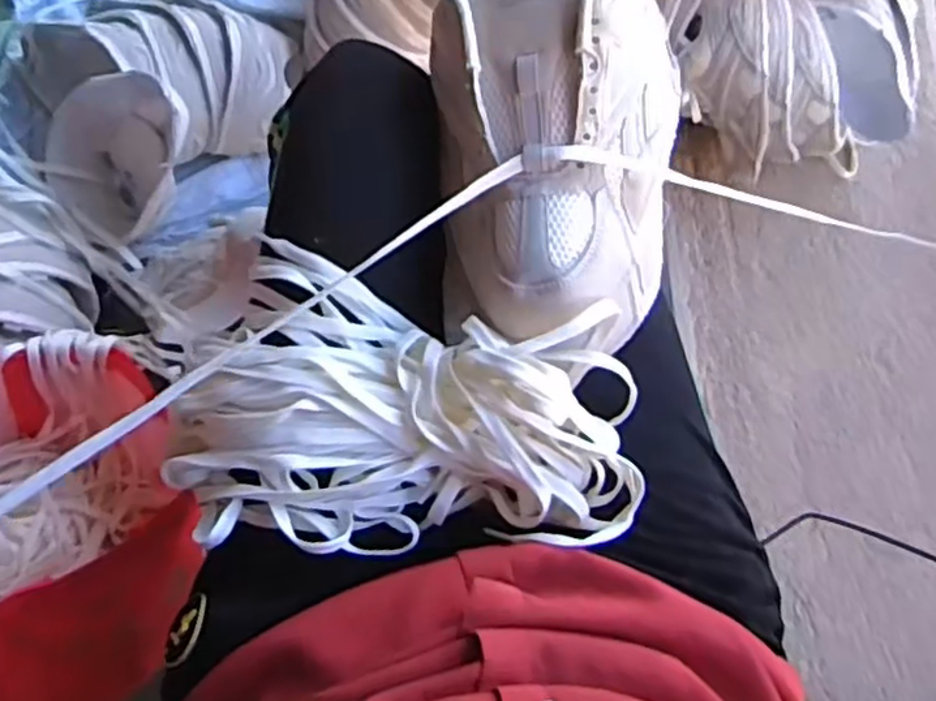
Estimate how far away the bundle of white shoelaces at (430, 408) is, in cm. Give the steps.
Edge pixels: (163, 465), (643, 492)
Physical span ≈ 25.4 cm
Span in pixels = √((643 − 163)² + (492 − 465)²) = 481 px
Focal length ≈ 830 px
Distance = focal length × physical span ÷ span in pixels = 830 × 25.4 ÷ 481 = 43.8 cm
